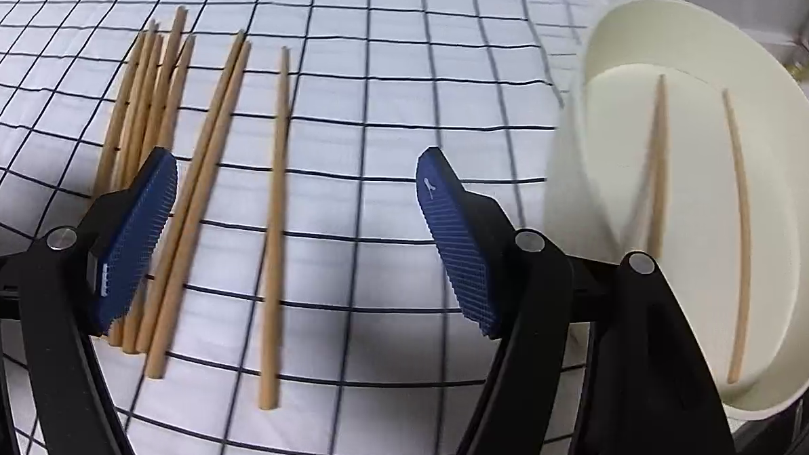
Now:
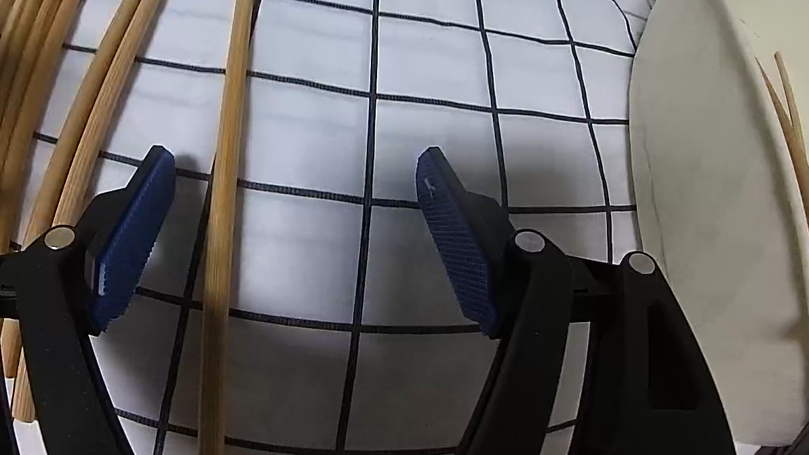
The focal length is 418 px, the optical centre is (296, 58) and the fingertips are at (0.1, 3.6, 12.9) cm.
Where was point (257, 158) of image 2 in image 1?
[293, 217]
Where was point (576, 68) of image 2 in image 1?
[508, 146]
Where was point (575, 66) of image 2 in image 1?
[507, 145]
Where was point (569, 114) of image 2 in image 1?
[499, 179]
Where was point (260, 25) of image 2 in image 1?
[291, 139]
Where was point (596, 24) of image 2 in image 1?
[531, 108]
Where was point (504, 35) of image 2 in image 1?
[455, 129]
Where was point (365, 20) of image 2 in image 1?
[358, 130]
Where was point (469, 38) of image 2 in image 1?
[429, 135]
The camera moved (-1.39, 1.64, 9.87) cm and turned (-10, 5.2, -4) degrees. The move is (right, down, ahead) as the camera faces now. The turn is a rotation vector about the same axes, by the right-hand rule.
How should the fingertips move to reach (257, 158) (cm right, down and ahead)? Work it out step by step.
Match in image 1: (293, 217)
Lens distortion: too large to triangulate
Depth by eye ≈ 12.7 cm
Right of the camera = (x − centre x) × depth ÷ focal length = (257 − 296) × 12.7 ÷ 418 = -1.2 cm
Down from the camera = (y − centre y) × depth ÷ focal length = (158 − 58) × 12.7 ÷ 418 = 3.0 cm
From the fingertips = (right, down, depth) − fingertips = (-1.2, 3.0, 12.7) − (0.1, 3.6, 12.9) = (-1.3, -0.6, -0.2) cm
If I closed now, would that point be between the fingertips? yes
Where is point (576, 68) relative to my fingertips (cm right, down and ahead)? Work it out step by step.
Match in image 1: (508, 146)
Lens distortion: too large to triangulate
Depth by eye ≈ 15.4 cm
Right of the camera ≈ 12.3 cm
Down from the camera ≈ 0.4 cm
From the fingertips = (right, down, depth) − fingertips = (12.3, 0.4, 15.4) − (0.1, 3.6, 12.9) = (12.2, -3.2, 2.5) cm
If I closed now, would that point be between the fingertips? no
